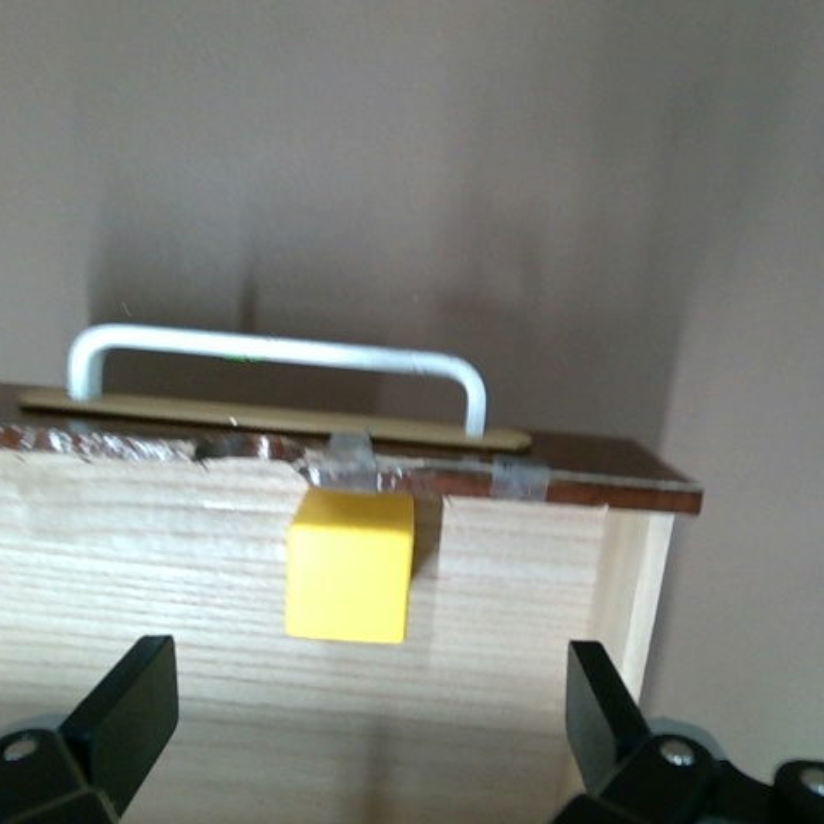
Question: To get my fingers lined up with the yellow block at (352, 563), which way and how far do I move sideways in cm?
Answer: 1.5 centimetres left

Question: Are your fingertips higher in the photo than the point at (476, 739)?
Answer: yes

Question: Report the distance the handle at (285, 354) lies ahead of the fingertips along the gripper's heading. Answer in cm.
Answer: about 10.7 centimetres

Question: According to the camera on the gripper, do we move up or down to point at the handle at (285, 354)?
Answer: up

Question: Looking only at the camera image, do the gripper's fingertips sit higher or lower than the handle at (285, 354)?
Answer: lower

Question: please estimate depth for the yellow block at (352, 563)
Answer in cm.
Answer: about 26.1 centimetres

